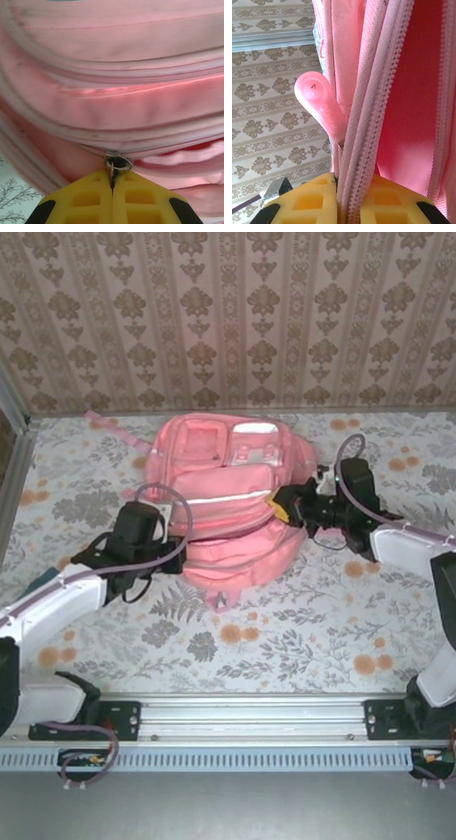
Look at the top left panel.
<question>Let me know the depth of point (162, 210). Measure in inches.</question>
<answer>2.3 inches</answer>
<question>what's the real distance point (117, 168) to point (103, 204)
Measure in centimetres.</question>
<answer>2.8 centimetres</answer>
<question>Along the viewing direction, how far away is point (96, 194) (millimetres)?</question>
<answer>71 millimetres</answer>
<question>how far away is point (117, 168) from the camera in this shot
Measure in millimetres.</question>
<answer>89 millimetres</answer>
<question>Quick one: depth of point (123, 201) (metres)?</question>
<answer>0.063 metres</answer>
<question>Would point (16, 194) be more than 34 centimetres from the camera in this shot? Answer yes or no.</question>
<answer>No</answer>
